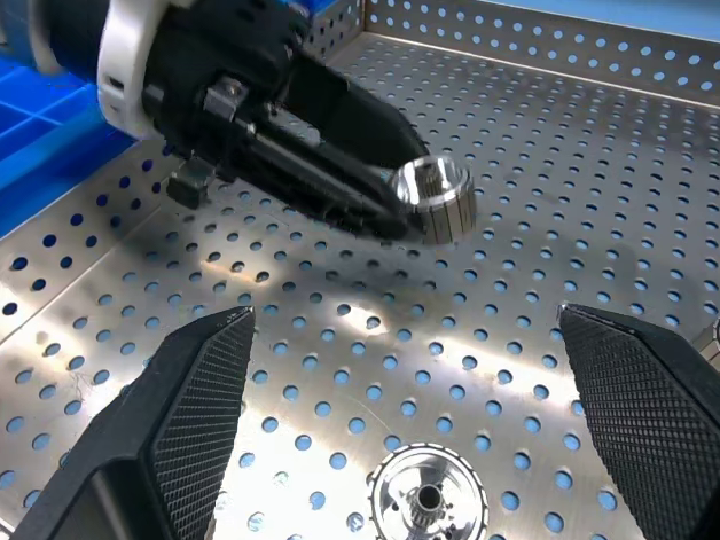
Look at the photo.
Depth reading at the loose roller seen at 430,495?
Answer:
6.0 in
Which lies at the greater depth: the surface at 116,242 or the surface at 680,447?
Answer:
The surface at 116,242
From this vantage point, how far off is the surface at 461,452?
Answer:
7.0 in
What distance is the surface at 394,347 from the camera at?
Answer:
8.2 in
Camera distance of the surface at 119,22?
Answer:
5.1 in
Camera-to-surface at 236,390 range?
Answer:
3.5 in
how far the surface at 680,447 from the loose roller seen at 430,495
Answer:
4.1 in
How far is the surface at 608,283 from where the picture was taken?
Answer:
9.3 in
